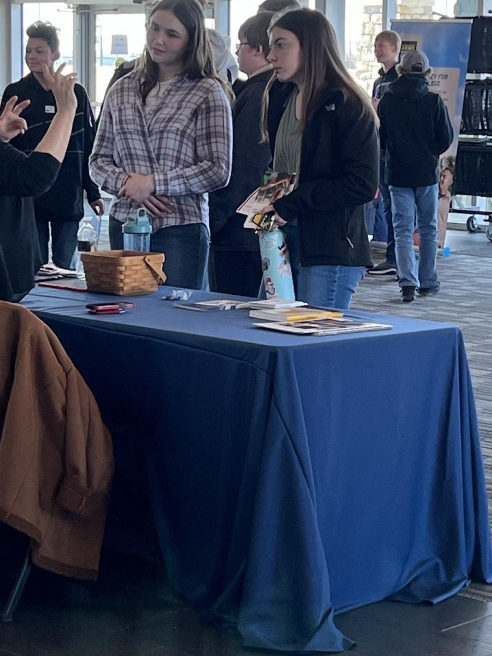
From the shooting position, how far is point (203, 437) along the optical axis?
10.7ft

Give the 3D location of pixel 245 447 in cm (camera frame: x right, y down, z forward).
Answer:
(0, 28, 313)

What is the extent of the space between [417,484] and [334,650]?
0.54 m

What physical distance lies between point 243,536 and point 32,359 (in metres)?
0.66

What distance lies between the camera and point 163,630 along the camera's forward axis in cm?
322

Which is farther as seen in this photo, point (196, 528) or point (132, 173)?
point (132, 173)

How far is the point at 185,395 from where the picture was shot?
330 centimetres

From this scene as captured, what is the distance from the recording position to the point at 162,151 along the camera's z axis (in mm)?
4451

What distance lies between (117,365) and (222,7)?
1187cm

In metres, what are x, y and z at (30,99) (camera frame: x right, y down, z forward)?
(-1.02, -1.08, 6.22)

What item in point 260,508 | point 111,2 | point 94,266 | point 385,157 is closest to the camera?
point 260,508

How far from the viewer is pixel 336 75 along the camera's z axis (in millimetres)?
4065

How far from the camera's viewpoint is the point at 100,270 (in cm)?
395

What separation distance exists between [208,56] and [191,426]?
165 cm

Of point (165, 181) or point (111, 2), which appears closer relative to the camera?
point (165, 181)

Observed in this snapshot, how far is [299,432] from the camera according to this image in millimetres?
3041

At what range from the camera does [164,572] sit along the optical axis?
3583 mm

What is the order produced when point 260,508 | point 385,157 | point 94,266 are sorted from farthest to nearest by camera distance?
point 385,157
point 94,266
point 260,508

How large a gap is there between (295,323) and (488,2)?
33.2 ft

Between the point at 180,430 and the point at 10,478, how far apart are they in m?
0.44

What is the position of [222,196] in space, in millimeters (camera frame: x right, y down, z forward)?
(-88, -493, 4952)

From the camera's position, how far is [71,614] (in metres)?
3.32
